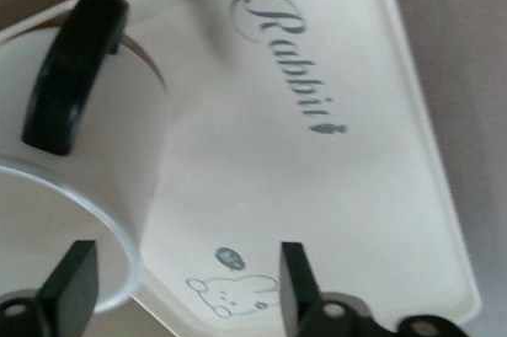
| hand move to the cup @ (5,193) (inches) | left by 3.3 / up by 0.7 / forward by 1.8 |
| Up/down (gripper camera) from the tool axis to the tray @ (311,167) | up |
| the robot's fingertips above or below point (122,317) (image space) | above |
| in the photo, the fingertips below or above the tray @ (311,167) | below |
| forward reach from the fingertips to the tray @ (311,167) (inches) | 3.5 |
